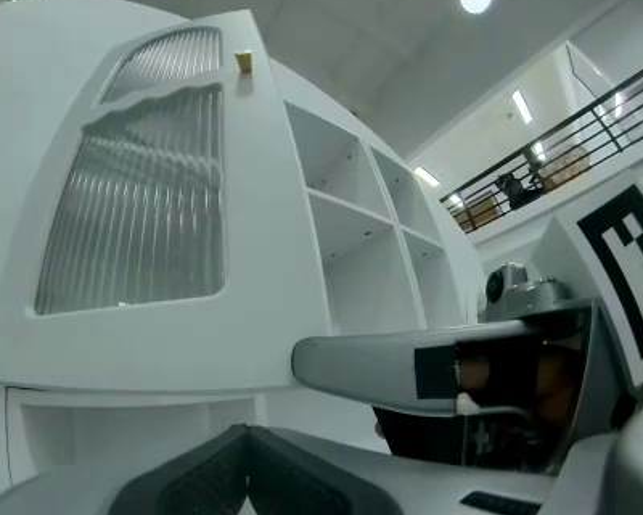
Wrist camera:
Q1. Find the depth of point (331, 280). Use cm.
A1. about 75.9 centimeters

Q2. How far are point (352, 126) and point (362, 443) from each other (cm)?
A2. about 161.0 centimeters

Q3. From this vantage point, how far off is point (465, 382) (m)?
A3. about 0.081 meters

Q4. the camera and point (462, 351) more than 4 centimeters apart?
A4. yes

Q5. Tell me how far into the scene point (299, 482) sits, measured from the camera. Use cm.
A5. about 6.0 centimeters

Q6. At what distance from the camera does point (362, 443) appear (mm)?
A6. about 587 millimeters

